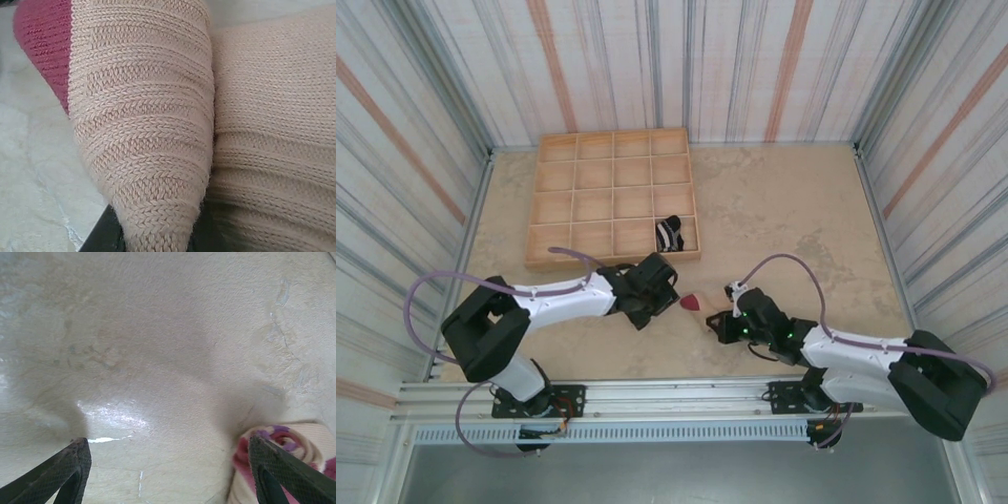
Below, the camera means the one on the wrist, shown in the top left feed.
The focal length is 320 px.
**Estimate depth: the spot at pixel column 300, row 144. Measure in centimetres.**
9.2 cm

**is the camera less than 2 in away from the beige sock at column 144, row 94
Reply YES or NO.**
NO

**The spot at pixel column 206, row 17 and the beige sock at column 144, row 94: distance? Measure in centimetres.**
3.8 cm

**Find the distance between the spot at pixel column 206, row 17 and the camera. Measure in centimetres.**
10.0 cm

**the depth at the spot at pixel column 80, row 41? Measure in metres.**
0.083 m

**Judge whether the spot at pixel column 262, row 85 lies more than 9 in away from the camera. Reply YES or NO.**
NO

